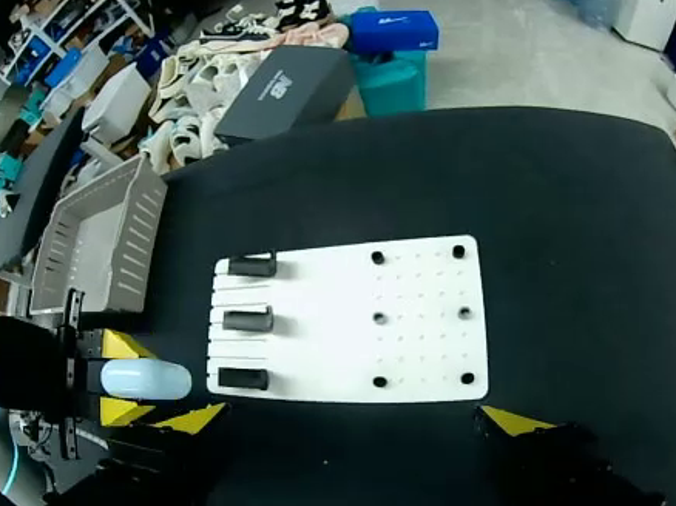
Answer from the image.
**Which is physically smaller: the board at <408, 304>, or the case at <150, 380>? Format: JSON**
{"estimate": "case"}

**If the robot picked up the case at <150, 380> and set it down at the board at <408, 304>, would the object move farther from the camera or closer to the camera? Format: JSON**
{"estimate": "farther"}

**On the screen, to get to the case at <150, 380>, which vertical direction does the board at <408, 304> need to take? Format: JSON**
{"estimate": "down"}

